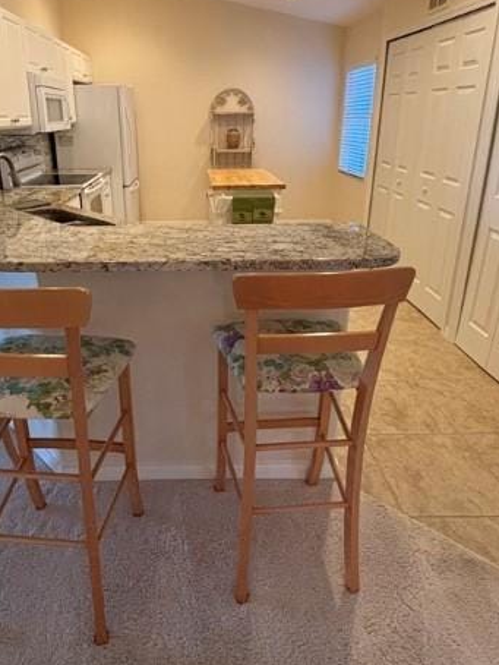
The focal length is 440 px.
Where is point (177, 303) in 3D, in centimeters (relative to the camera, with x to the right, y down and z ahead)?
(-27, -12, 164)

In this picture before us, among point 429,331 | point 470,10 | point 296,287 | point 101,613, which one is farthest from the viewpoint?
point 429,331

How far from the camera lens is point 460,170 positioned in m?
2.96

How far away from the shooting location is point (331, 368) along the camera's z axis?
1426mm

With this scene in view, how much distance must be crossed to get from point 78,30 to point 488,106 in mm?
4428

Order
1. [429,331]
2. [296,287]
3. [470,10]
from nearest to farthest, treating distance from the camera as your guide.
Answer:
[296,287] < [470,10] < [429,331]

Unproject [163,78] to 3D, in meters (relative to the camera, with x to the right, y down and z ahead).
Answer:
(-1.04, -3.10, 4.86)

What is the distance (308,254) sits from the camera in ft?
4.56

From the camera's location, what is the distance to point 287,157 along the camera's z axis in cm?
558

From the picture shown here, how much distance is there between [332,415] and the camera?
6.99 feet

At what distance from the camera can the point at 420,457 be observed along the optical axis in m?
2.29

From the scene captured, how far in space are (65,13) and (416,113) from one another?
13.3ft

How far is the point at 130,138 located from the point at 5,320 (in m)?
4.28

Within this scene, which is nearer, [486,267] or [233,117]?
[486,267]

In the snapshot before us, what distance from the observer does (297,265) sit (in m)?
1.36

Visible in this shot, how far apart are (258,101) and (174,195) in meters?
1.56

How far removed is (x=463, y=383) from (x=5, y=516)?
247 cm

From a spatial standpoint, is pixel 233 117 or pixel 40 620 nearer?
pixel 40 620

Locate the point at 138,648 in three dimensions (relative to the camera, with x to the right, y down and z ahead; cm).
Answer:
(-35, 91, 146)

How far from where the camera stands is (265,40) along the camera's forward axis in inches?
192

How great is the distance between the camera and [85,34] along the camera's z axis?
4498 mm

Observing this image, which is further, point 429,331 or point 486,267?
point 429,331

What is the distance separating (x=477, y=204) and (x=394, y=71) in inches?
65.4
